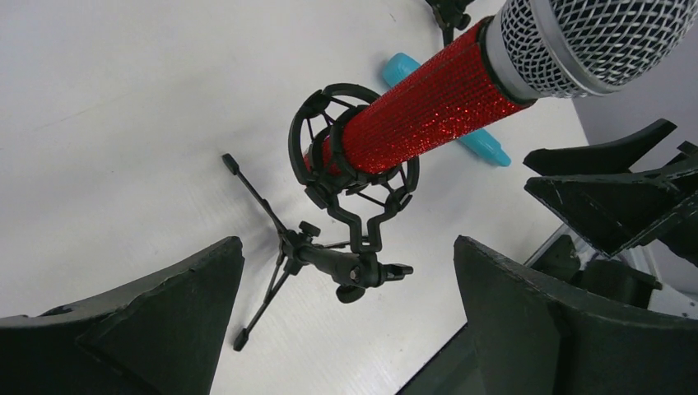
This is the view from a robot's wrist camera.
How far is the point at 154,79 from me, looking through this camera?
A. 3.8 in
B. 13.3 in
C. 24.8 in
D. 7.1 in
B.
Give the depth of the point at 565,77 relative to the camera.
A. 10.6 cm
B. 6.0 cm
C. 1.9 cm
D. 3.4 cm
A.
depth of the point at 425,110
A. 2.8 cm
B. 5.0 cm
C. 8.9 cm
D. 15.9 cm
D.
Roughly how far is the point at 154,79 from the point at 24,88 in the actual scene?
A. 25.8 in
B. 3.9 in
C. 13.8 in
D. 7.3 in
B.
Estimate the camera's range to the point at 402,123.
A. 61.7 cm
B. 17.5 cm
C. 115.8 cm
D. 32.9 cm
B.
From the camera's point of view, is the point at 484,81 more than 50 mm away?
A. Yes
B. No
A.
